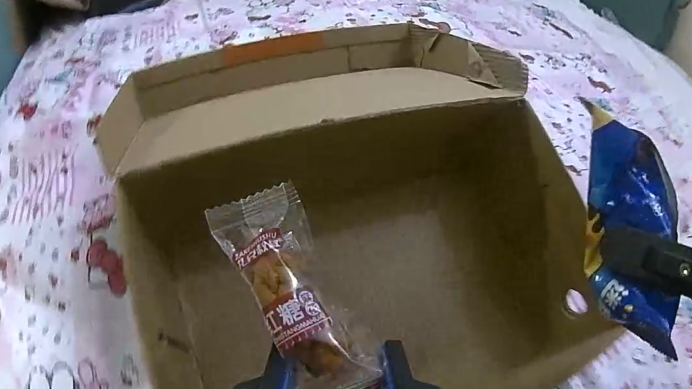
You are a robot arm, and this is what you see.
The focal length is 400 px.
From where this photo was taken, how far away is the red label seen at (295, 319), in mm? 107 mm
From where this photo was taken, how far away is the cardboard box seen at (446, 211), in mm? 326 mm
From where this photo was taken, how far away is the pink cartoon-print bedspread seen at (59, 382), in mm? 247 mm
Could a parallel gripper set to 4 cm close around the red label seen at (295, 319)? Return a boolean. true
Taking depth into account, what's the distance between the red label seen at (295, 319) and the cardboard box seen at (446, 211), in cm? 24.8 cm
